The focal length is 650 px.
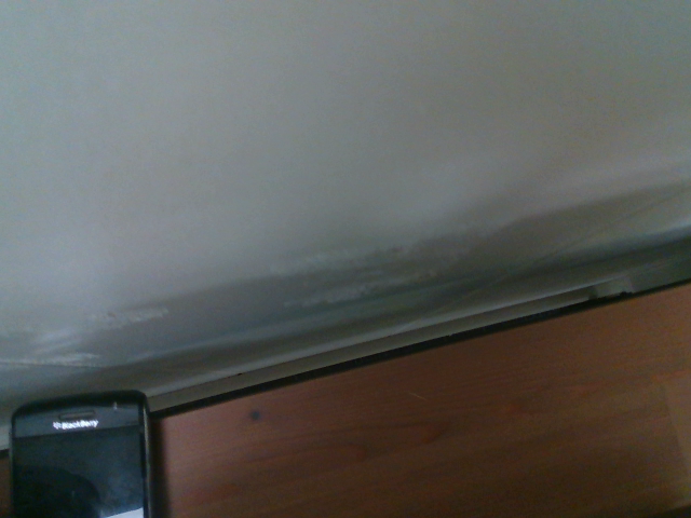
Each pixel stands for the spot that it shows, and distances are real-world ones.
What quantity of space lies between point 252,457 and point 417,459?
7.5 centimetres

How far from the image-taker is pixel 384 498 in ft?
0.967

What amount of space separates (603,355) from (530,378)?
37 millimetres

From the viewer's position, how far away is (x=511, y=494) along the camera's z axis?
0.982ft

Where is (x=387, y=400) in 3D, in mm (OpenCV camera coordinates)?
(19, 69, 305)

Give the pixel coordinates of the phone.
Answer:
(79, 465)

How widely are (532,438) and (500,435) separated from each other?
0.015 metres

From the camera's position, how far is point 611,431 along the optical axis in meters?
0.308

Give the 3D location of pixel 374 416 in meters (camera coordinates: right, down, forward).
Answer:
(0.013, 0.075, 0.303)

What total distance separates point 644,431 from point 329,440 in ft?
0.483

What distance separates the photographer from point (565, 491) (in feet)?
0.989

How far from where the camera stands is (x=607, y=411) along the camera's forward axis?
12.19 inches

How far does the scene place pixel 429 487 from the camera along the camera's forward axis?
297mm

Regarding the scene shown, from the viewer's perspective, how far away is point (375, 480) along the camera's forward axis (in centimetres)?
29.6

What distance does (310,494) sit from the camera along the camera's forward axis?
293 millimetres
